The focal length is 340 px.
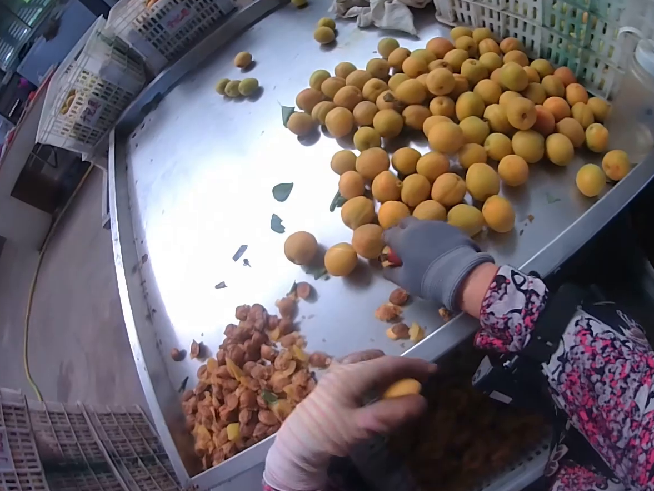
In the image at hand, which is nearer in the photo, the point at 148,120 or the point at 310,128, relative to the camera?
the point at 310,128

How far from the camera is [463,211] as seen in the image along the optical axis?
0.39m

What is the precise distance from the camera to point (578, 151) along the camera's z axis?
0.38m

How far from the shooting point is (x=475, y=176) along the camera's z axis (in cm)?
39.0

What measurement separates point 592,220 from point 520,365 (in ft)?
0.66

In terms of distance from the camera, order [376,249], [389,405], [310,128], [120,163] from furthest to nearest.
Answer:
[120,163] → [310,128] → [376,249] → [389,405]

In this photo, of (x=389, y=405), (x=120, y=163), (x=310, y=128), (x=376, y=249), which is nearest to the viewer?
(x=389, y=405)

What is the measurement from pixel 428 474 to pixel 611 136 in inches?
25.48

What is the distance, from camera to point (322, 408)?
24.8 cm

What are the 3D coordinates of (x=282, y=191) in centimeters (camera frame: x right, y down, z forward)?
(-7.2, -8.7, 54.0)

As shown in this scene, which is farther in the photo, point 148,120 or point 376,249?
point 148,120

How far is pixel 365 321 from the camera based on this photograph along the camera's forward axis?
0.42m

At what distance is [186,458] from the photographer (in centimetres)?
42.4

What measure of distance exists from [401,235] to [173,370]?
444 mm

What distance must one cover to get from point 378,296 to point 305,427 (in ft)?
0.72

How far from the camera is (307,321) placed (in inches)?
17.80

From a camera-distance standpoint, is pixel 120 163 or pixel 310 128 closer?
pixel 310 128

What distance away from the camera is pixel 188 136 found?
0.73 meters

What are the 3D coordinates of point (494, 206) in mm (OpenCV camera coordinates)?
(198, -51, 370)

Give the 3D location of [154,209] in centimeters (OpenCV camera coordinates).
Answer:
(-37.7, -8.6, 67.4)

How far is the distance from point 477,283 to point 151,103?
39.79 inches

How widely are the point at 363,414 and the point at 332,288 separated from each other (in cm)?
22.9

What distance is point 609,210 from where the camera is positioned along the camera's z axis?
0.29 metres
